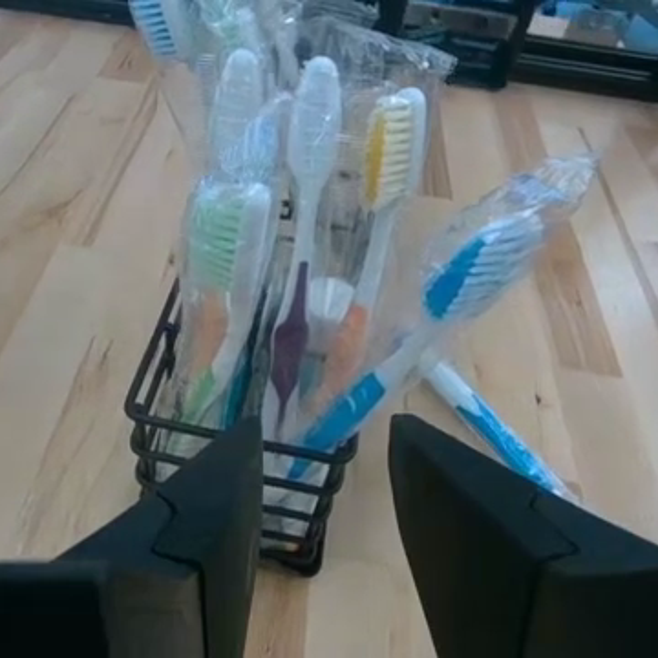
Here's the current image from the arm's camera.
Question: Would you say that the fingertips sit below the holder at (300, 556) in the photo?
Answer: no

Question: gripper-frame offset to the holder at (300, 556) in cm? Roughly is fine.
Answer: left: 0 cm; down: 12 cm; forward: 11 cm

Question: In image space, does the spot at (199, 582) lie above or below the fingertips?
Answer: below

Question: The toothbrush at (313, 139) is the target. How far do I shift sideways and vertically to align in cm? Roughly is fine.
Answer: left: 0 cm; up: 5 cm

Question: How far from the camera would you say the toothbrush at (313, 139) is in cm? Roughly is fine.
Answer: 15 cm

